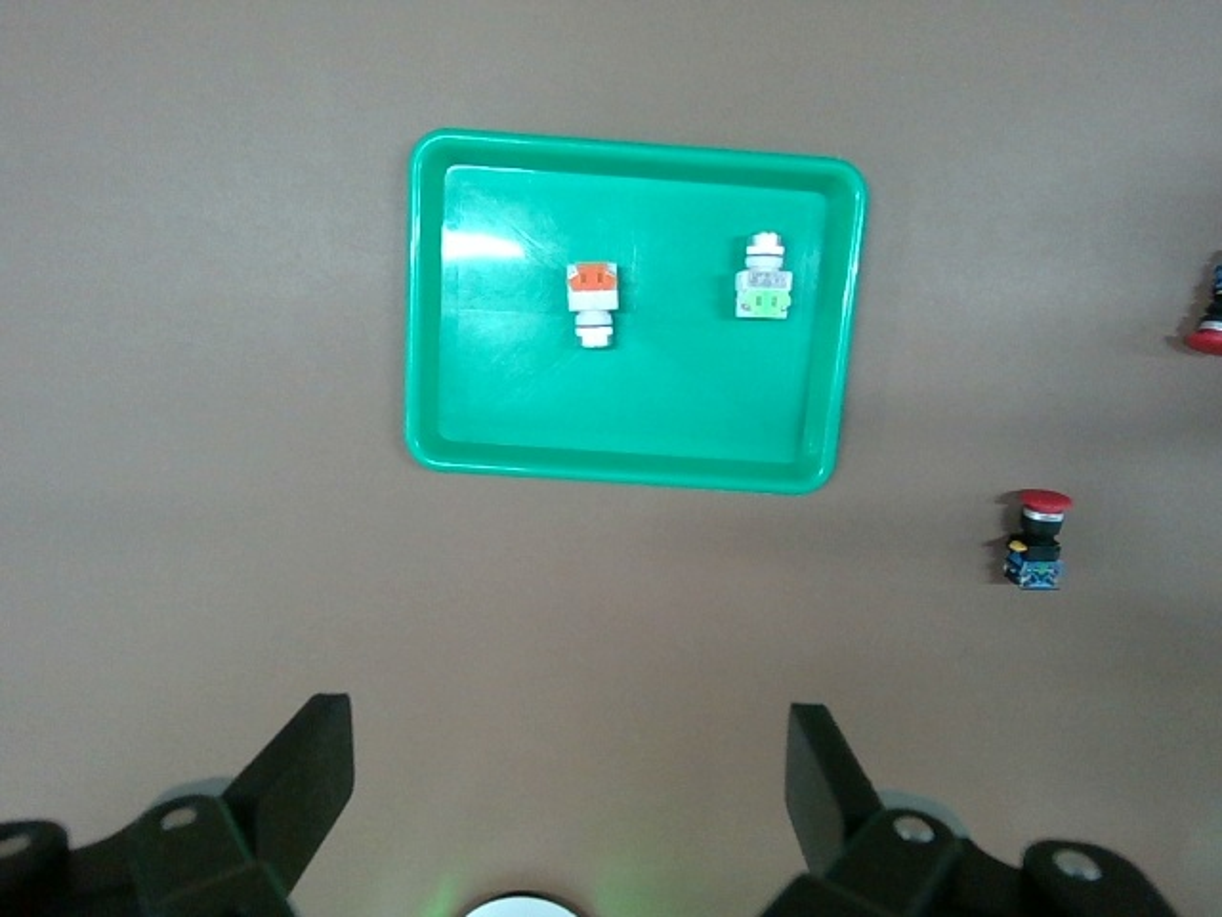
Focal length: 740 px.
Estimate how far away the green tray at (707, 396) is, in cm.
56.2
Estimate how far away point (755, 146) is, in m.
0.558
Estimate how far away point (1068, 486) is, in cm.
61.8
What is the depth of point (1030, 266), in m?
0.580
